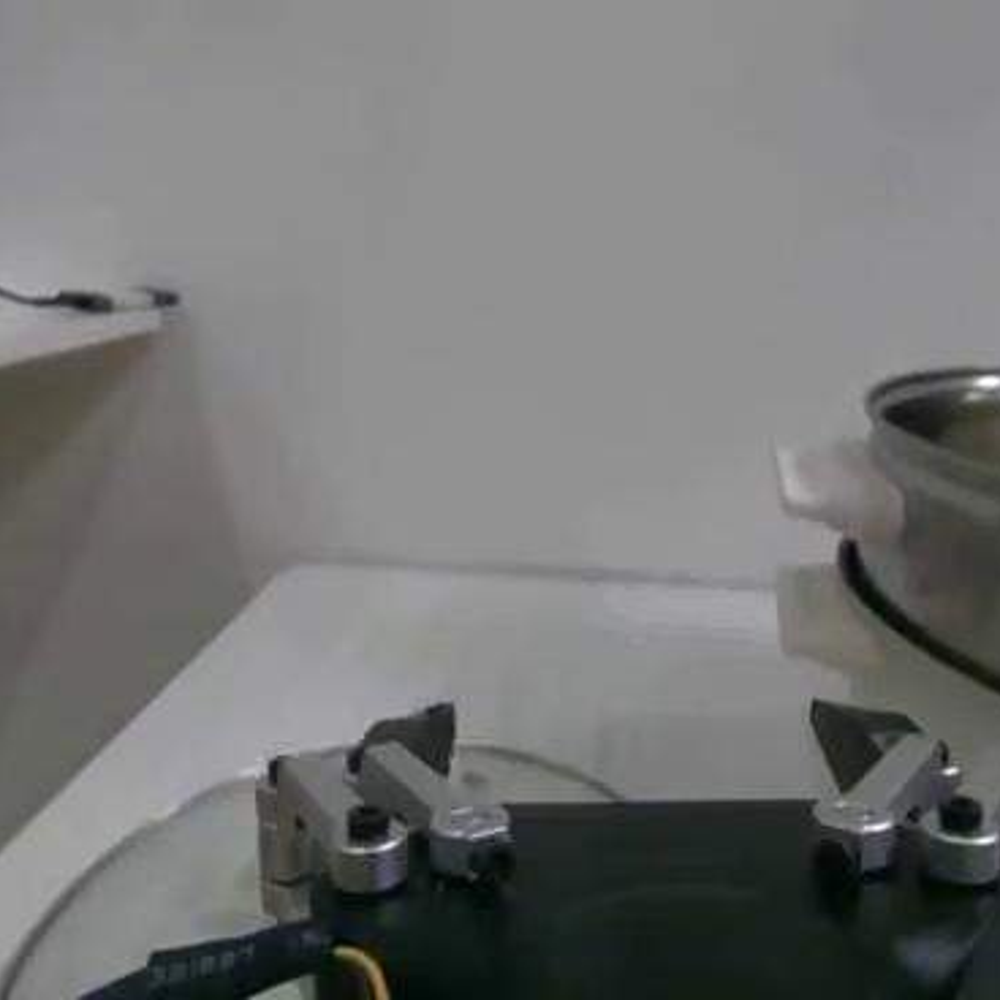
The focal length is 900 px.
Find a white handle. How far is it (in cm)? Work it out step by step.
Position in the image: (838, 490)
Endpoints: (781, 490), (898, 490)
Span in pixels = 898 - 781 = 117 px
True span ~ 4.4 cm
Distance from the camera = focal length * true span / span in pixels = 900 * 4.4 / 117 = 33.8 cm
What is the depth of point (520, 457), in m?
0.720
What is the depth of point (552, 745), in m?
0.516
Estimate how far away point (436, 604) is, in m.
0.684
